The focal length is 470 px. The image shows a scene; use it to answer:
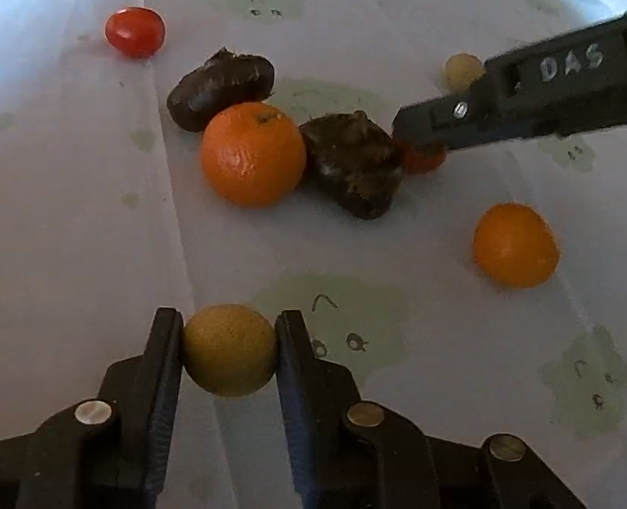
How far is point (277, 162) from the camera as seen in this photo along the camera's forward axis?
0.161 m

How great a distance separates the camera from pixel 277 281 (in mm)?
165

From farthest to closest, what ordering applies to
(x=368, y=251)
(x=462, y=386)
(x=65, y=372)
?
(x=368, y=251) → (x=462, y=386) → (x=65, y=372)

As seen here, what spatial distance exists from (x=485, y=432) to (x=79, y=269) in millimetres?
153

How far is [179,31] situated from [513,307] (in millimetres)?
219

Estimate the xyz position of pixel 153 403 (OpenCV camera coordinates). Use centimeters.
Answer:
(-2.7, 2.7, 7.7)

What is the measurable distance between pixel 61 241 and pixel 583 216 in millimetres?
264

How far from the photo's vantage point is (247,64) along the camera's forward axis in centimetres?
17.6

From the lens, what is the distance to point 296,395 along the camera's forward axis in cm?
8.5

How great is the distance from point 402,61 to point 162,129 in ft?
0.534

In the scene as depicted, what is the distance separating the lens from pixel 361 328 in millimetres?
165

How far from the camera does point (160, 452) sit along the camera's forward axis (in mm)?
76

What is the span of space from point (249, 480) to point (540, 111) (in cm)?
13.5

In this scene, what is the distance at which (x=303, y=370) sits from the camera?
3.62 inches

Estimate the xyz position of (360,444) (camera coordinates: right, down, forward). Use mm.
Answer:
(9, 32, 75)

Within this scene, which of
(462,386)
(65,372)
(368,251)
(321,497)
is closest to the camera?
(321,497)

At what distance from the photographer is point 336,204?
19.2cm

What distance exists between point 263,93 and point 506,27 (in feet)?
0.992

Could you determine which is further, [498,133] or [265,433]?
[498,133]

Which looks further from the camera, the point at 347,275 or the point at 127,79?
the point at 127,79

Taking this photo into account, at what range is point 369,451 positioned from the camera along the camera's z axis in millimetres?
73

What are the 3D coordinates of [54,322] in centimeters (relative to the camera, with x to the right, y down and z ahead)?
(-8.0, 2.4, 13.1)
